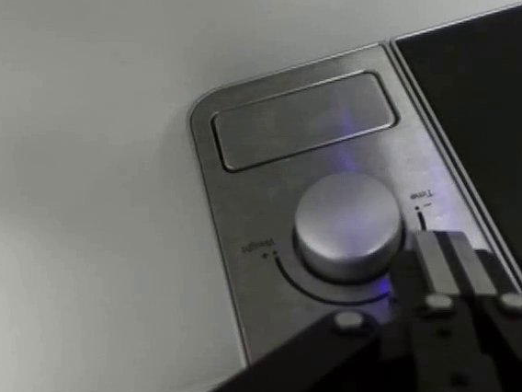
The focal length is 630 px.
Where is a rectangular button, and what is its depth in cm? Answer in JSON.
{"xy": [304, 122], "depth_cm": 21.1}
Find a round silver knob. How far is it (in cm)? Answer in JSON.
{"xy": [348, 225], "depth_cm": 17.4}
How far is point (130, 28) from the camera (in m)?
0.207
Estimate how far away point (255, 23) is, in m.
0.220
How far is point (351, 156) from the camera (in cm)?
20.0
